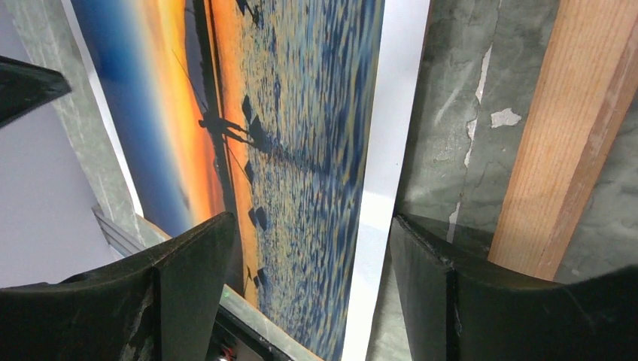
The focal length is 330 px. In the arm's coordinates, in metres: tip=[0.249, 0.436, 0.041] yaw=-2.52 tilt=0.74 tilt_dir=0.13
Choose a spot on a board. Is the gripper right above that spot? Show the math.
Board: pixel (235, 78)
Where the gripper would land: (339, 199)
Gap right in the picture ≈ -0.069 m
Gap up in the picture ≈ 0.049 m
Picture right, in the arm's axes = (cos(yaw), sin(yaw)) = (cos(-2.52), sin(-2.52)) = (-0.813, -0.582)
Picture up, in the arm's axes = (-sin(yaw), cos(yaw)) = (0.582, -0.813)
Move = gap right × picture right + gap up × picture up = -0.069 × (-0.813, -0.582) + 0.049 × (0.582, -0.813) = (0.085, 0.000) m
New position = tip + move = (0.249, 0.436) + (0.085, 0.000) = (0.334, 0.436) m
Distance to move = √(0.085² + 0.000²) = 0.085 m
Lined up (within 0.02 m)? 0.085 ≥ 0.02, so no
